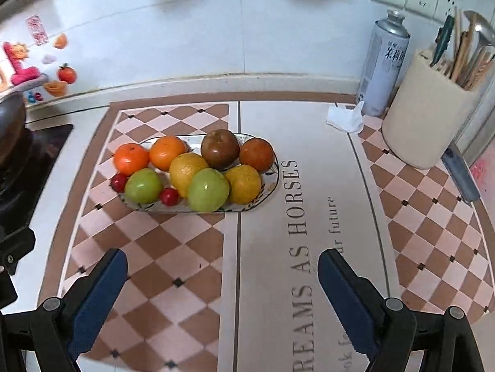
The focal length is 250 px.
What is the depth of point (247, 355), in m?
0.268
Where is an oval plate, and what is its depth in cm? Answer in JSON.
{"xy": [269, 179], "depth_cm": 39.7}
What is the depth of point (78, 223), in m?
0.402
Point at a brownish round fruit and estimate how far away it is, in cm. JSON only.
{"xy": [256, 153], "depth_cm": 37.8}
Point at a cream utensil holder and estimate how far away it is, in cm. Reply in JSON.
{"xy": [428, 110], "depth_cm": 31.3}
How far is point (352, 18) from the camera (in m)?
0.391
